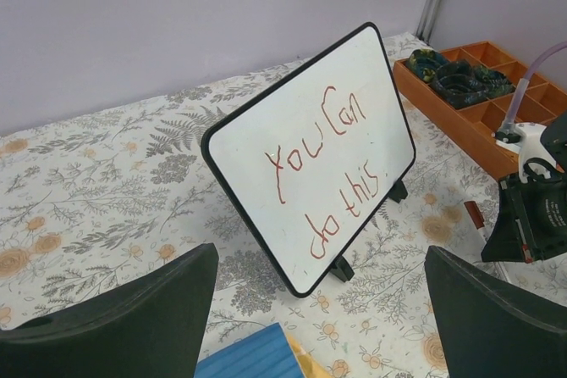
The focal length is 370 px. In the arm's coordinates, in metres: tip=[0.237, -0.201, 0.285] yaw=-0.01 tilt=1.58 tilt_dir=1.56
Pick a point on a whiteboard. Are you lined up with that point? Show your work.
Whiteboard: at (310, 152)
Where the gripper would land if lowered vertically: below the image
Gap right in the image ≈ -0.005 m
Gap up in the image ≈ 0.219 m
Image right, in the arm's axes = (cos(yaw), sin(yaw)) = (cos(-0.01), sin(-0.01)) = (1.000, -0.010)
Image up, in the arm's axes = (-sin(yaw), cos(yaw)) = (0.010, 1.000)
Move = gap right · image right + gap up · image up = -0.005 · (1.000, -0.010) + 0.219 · (0.010, 1.000) = (-0.003, 0.219) m
Goal = tip + move = (0.237, -0.201) + (-0.003, 0.219) = (0.234, 0.018) m
Distance to move = √((-0.003)² + 0.219²) = 0.219 m
Lined up (within 0.02 m)? 0.219 ≥ 0.02, so no
